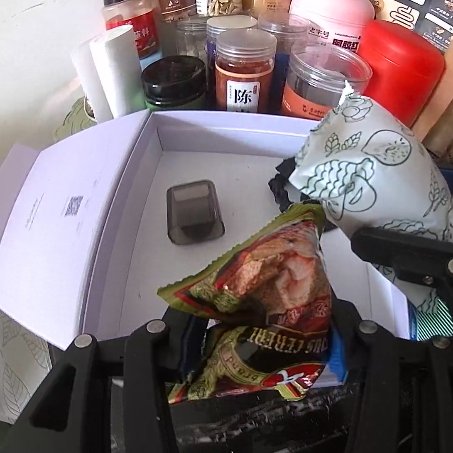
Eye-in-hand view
Is the left half of the image free of the part of the open white box @ x=133, y=256?
A. yes
B. no
Answer: B. no
If the camera pans steadily, which direction, left or right, makes the white roll @ x=117, y=65 drop out of view soonest?
A. right
B. left
Answer: A. right
If the image were wrongly displayed as its mirror image, which way would one look from the white roll @ x=117, y=65 to find the red canister @ x=399, y=65, right or left?
A. right
B. left
Answer: B. left
Which side of centre, left or right, is the only one the part of the pink tub @ x=329, y=15 is absent from?
A. left
B. right
Answer: A. left
If the photo were flipped horizontally, which side would the open white box @ x=133, y=256 be on, left or right?
A. left
B. right
Answer: B. right
